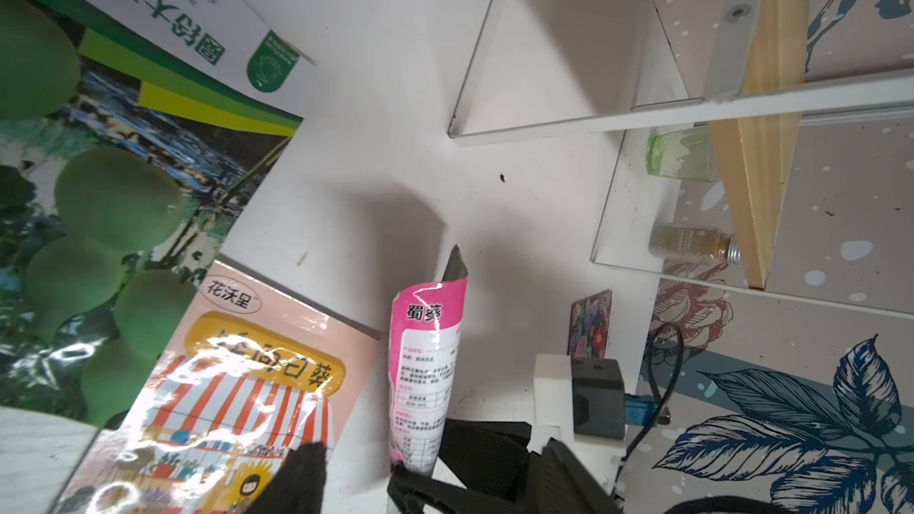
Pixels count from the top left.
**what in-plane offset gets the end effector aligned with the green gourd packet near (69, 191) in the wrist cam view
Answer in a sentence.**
Move the gripper 13.4 centimeters to the left and 4.8 centimeters up.

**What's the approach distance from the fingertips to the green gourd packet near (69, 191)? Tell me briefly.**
6.5 centimeters along the approach axis.

